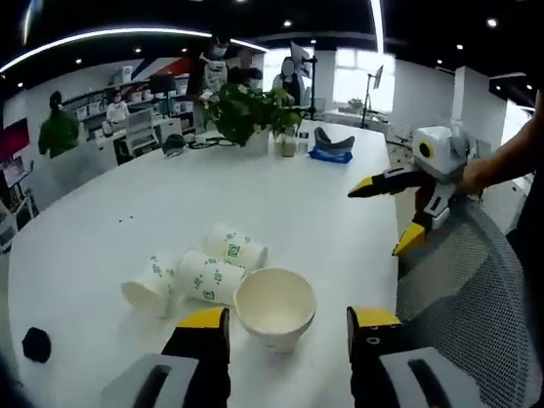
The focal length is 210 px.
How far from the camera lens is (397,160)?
338.7 centimetres

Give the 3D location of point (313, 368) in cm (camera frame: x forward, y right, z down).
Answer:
(17.7, 4.4, 18.7)

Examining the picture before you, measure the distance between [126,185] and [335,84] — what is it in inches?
223.74

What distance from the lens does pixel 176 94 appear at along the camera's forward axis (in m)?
4.43

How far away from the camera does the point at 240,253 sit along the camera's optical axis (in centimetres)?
27.6

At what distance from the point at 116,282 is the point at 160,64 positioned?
6250mm

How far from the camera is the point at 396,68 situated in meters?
3.71

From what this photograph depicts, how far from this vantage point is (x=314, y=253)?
35.0cm

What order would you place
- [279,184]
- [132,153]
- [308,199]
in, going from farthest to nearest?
[132,153] > [279,184] > [308,199]

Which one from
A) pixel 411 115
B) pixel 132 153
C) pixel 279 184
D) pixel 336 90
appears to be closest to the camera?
pixel 279 184

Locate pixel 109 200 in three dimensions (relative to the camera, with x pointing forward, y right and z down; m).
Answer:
(0.526, -0.536, -0.018)

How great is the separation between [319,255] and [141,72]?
617.6 centimetres

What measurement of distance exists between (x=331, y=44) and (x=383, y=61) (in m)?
1.47

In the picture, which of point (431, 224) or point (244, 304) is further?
point (431, 224)

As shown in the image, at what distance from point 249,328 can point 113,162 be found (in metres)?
2.90

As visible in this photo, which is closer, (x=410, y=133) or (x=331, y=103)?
(x=410, y=133)

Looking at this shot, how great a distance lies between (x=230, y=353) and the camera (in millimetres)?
195

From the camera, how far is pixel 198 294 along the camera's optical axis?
0.23 metres

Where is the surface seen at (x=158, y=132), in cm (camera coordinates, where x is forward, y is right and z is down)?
(262.7, -170.3, -107.6)

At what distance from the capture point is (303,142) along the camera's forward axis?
0.85m

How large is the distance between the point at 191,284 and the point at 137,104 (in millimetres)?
5559

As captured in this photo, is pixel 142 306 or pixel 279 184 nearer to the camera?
pixel 142 306

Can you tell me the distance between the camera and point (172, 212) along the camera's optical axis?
18.27 inches
